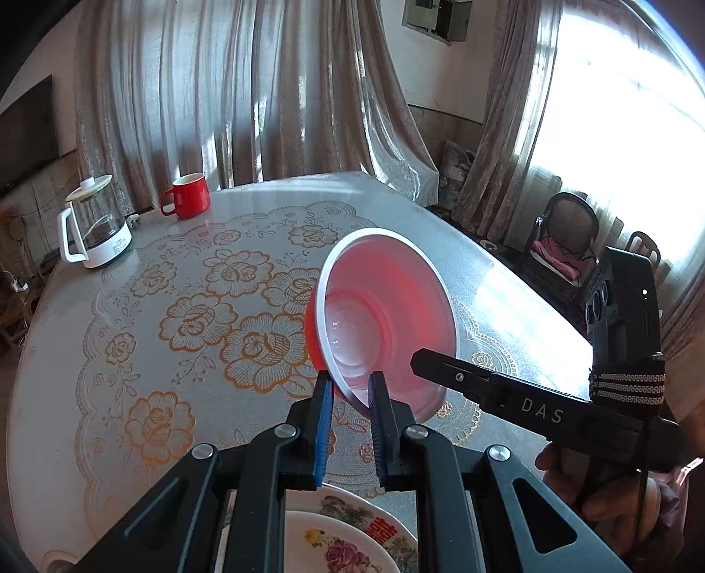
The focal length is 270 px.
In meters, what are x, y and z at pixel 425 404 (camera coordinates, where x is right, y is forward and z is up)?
(0.049, 0.163, -0.062)

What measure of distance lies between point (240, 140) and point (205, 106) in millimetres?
346

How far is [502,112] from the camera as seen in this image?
4.989 ft

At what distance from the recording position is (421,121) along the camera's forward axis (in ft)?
6.394

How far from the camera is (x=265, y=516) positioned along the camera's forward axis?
0.046 metres

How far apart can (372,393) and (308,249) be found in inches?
15.01

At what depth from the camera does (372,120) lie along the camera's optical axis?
1.417 m

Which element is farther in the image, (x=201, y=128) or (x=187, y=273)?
(x=201, y=128)

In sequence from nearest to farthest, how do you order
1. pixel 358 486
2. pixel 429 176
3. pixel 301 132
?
pixel 358 486 < pixel 301 132 < pixel 429 176

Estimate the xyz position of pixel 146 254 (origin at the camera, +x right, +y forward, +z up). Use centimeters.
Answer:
(-39.5, 41.0, 10.3)

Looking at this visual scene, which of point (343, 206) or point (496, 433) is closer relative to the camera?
point (496, 433)

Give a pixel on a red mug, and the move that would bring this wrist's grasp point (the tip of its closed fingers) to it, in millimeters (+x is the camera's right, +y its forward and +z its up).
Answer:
[187, 194], offset (-354, 345, 283)

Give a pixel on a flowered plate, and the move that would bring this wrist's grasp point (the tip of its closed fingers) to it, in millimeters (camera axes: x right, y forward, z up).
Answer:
(347, 537), offset (-2, 17, -136)

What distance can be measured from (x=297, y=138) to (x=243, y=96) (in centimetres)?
45.2

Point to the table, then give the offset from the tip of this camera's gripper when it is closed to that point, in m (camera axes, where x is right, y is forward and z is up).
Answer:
(176, 273), offset (-0.289, 0.249, 0.091)

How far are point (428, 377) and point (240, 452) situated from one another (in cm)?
12.8

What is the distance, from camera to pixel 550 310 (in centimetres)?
41.2

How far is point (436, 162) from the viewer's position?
2.272 meters

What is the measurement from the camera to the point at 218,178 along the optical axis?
1.431m

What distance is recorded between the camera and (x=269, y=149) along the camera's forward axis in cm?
145.2

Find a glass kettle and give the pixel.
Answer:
[94,229]
